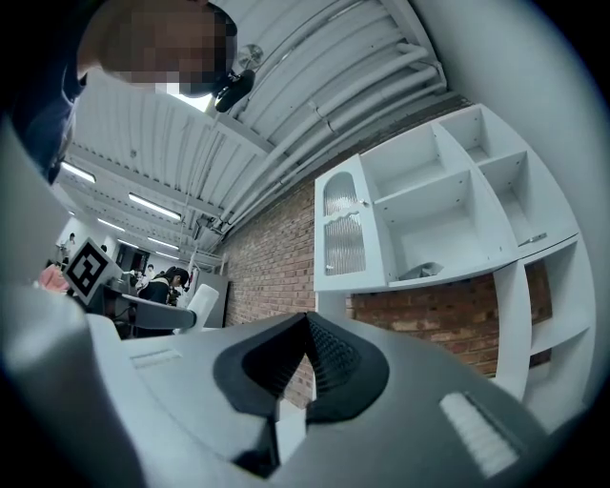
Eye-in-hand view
As far as I can tell, pixel (243, 204) is 1.97 metres from the camera.
The distance from the camera to pixel (176, 247) comes out to 3.68 metres.
In the real scene, pixel (195, 220) and pixel (252, 260) are separated by 2.46 metres, point to point.
Of pixel (249, 315) and pixel (389, 323), the camera is closer to pixel (389, 323).
The depth of pixel (195, 220) is 3.03 metres.
Between pixel (252, 260) and pixel (207, 308), the nearer to the camera turns out to be pixel (207, 308).
The Euclidean distance from pixel (389, 323) to pixel (243, 204) measures 2.13 metres.
